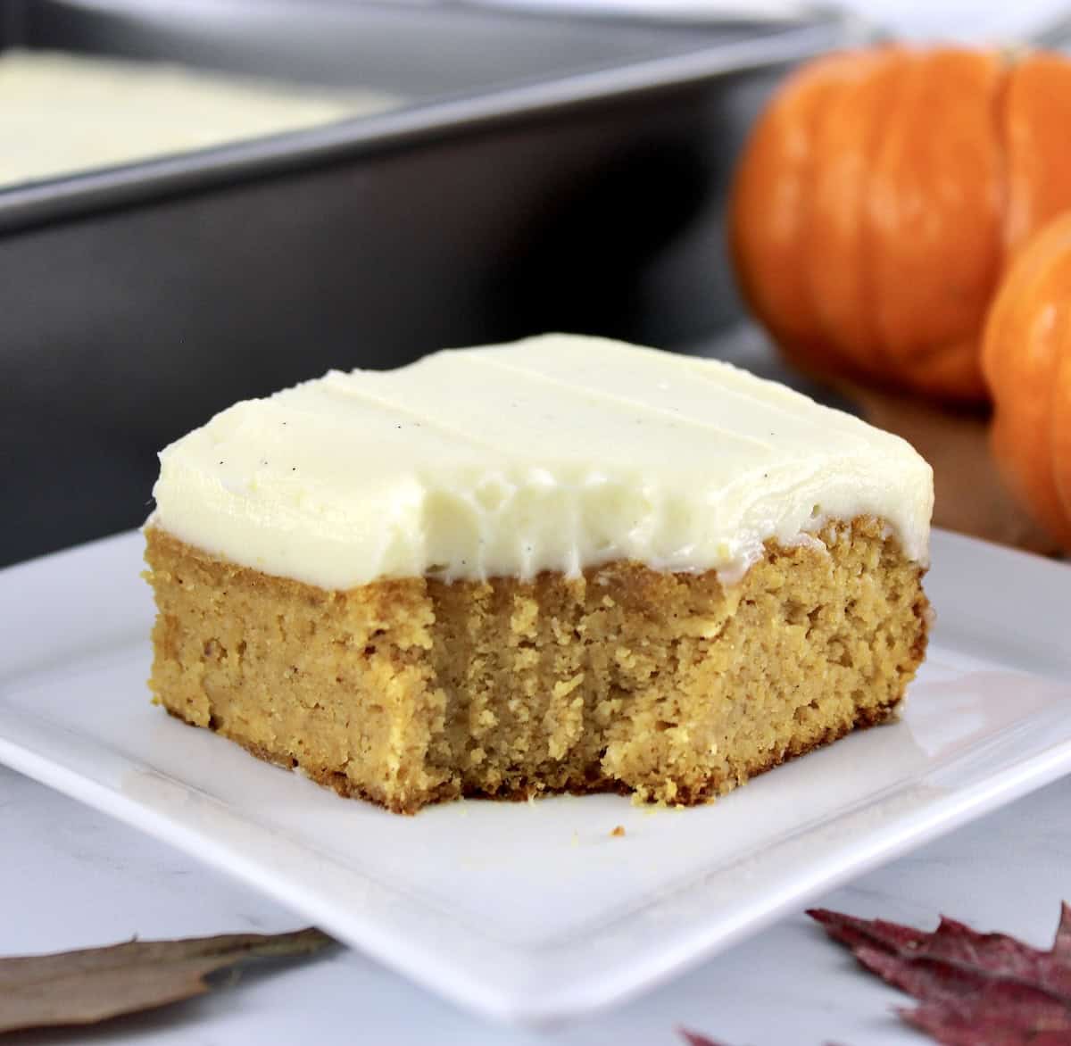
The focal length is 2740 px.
| the cream cheese frosting near (530, 468) estimated length (centimetres) | 8 |
